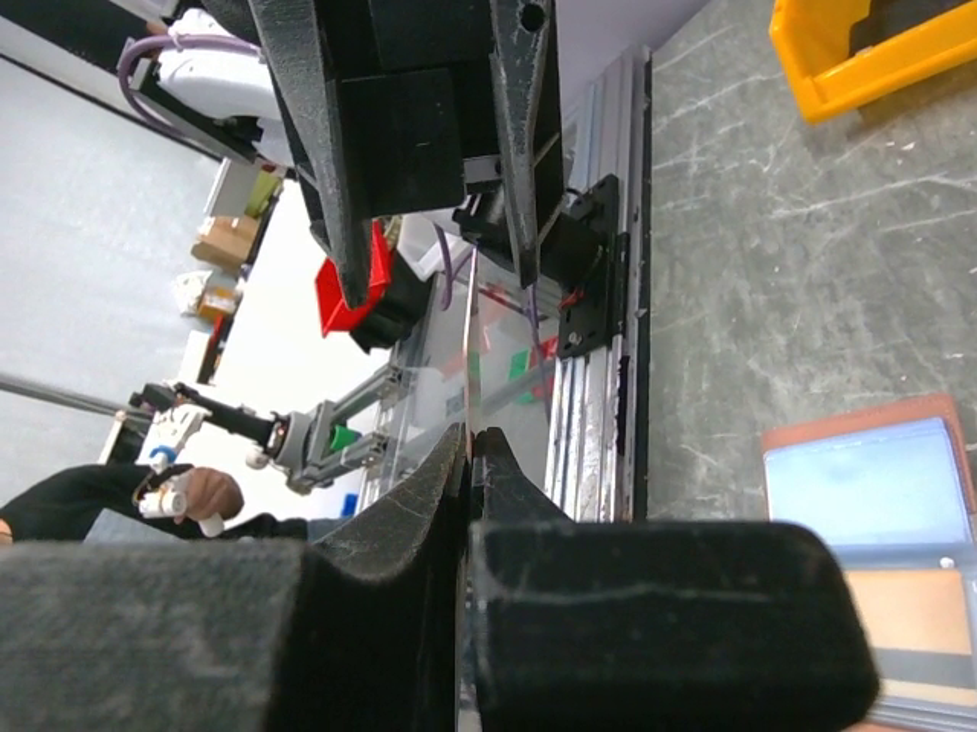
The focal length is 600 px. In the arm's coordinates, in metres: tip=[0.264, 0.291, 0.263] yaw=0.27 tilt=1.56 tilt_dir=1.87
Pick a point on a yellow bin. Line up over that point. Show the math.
Yellow bin: pixel (829, 83)
Where the gripper would land: (941, 599)
Gap right in the picture: about 0.074 m, after correcting for the viewing angle (in raw pixels, the point is left of the landing spot)
Gap up in the picture: about 0.292 m
Picture right, in the arm's axes = (cos(yaw), sin(yaw)) = (cos(0.27), sin(0.27)) = (0.964, 0.267)
Picture up, in the arm's axes = (-sin(yaw), cos(yaw)) = (-0.267, 0.964)
Move = gap right * picture right + gap up * picture up = 0.074 * (0.964, 0.267) + 0.292 * (-0.267, 0.964) = (-0.007, 0.301) m
New position = tip + move = (0.264, 0.291) + (-0.007, 0.301) = (0.257, 0.592) m
Length of the move = sqrt((-0.007)^2 + 0.301^2) = 0.301 m
Already lined up (within 0.02 m)? 0.301 >= 0.02, so no
